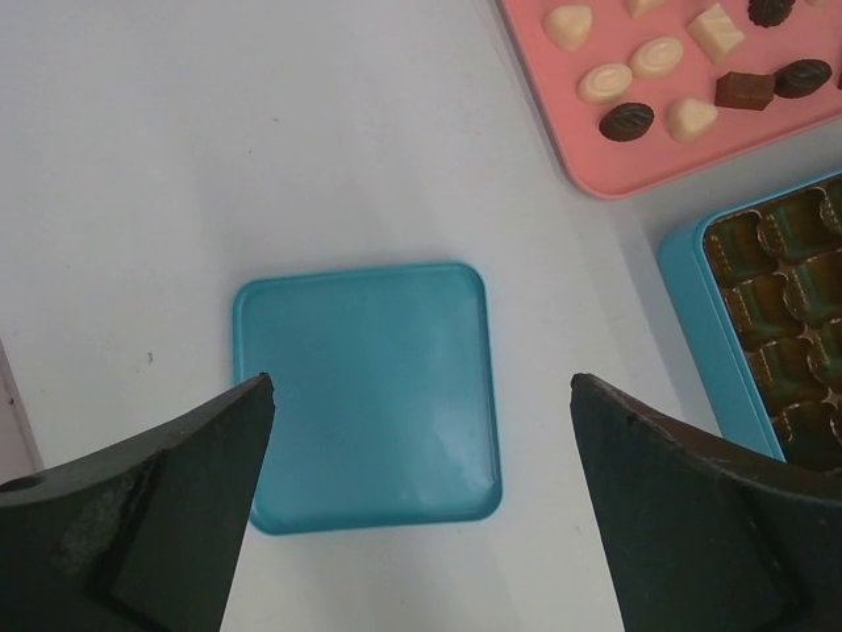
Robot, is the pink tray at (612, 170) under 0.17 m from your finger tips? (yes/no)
No
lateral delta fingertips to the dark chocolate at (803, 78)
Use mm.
269 mm to the right
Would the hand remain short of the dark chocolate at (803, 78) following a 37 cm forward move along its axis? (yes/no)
No
